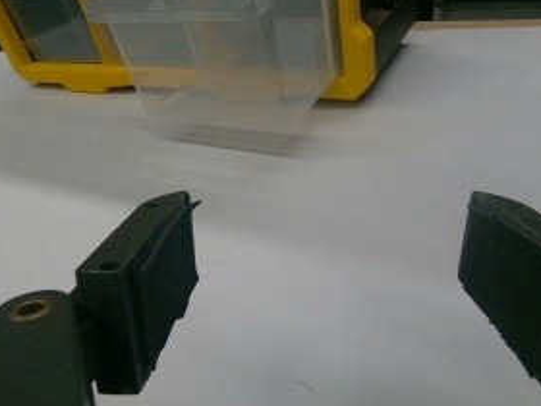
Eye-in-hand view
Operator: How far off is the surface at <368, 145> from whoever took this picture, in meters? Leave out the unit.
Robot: 0.260
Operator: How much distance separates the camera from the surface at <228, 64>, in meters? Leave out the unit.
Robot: 0.234
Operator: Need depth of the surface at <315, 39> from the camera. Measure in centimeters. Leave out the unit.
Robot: 24.8
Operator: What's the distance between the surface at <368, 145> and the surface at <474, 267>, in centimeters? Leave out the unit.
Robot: 17.3
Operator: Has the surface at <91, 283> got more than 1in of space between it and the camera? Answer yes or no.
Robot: Yes.
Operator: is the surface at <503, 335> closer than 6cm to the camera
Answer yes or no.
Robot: No.
